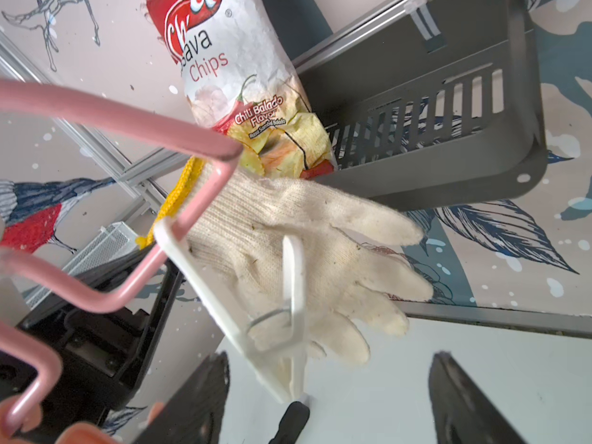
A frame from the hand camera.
forward gap from the fingertips along the approach axis to the cream knitted glove:
10.5 cm.
the cream knitted glove left-right relation to gripper:
Left.
